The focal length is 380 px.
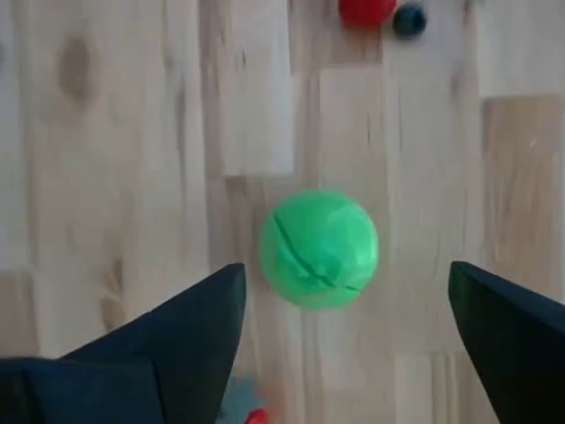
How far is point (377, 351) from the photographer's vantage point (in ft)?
0.583

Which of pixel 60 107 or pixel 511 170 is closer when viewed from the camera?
pixel 511 170

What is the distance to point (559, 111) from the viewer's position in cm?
16.4

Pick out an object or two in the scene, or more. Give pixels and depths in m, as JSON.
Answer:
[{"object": "green pear-shaped toy", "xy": [319, 250], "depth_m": 0.127}]

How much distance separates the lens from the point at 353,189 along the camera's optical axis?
17.9 centimetres

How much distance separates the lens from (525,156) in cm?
16.6

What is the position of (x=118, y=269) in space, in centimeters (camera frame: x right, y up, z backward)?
(-8.1, -2.9, -19.7)

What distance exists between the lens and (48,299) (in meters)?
0.203

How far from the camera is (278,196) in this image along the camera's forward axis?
18.4 centimetres

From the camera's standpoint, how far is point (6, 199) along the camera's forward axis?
206 millimetres

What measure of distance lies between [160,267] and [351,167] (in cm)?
10.6

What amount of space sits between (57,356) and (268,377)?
0.359 ft

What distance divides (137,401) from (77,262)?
16.7 centimetres

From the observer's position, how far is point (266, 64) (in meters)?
0.185

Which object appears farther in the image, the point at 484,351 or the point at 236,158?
the point at 236,158

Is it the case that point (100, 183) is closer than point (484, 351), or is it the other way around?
point (484, 351)

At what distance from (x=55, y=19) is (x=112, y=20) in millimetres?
30

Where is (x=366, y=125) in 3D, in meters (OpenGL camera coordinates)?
(0.040, 0.041, -0.178)
